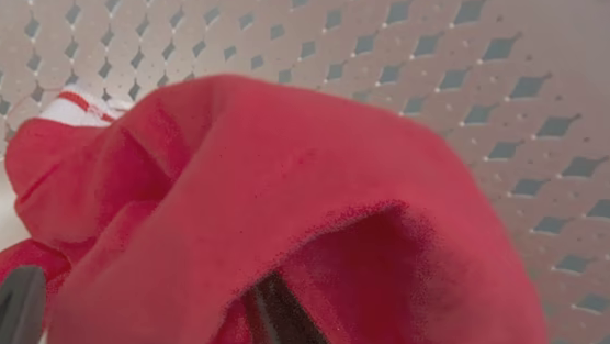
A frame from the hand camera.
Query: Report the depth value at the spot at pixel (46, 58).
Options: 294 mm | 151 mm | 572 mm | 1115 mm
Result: 151 mm
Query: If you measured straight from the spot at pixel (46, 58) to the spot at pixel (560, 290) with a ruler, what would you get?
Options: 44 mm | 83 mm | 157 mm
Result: 157 mm
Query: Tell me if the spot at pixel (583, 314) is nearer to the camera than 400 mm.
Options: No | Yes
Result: Yes
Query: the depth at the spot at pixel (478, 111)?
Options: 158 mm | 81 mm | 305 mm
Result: 158 mm
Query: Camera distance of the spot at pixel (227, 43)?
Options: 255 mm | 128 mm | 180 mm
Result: 180 mm
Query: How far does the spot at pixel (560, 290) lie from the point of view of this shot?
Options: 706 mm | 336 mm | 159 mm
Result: 159 mm
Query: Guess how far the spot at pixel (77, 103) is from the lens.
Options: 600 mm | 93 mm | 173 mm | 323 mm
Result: 173 mm
